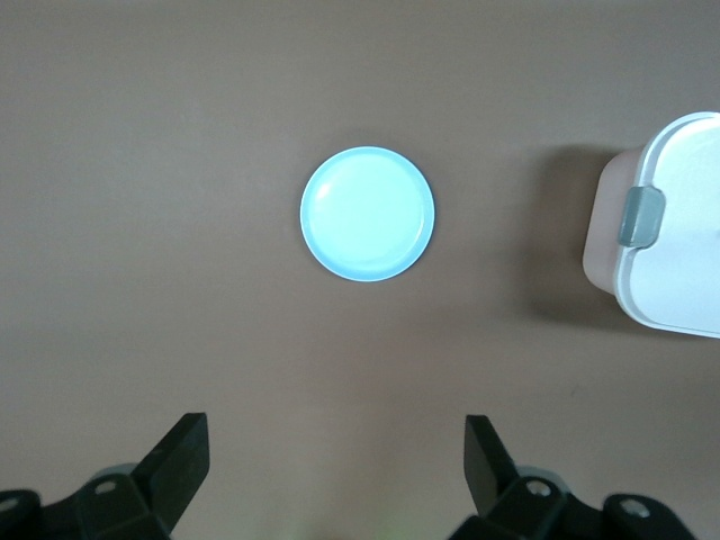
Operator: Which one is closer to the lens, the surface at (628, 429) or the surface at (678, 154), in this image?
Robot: the surface at (678, 154)
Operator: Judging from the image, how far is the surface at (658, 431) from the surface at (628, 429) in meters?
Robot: about 0.048 metres
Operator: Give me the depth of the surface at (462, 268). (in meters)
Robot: about 0.636 metres
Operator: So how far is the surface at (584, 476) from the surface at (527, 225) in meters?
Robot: about 0.412 metres
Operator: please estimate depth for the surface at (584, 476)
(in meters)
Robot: about 0.685 metres
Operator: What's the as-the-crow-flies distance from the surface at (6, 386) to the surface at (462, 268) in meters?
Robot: about 0.723 metres
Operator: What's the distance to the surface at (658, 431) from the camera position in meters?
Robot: about 0.672 metres
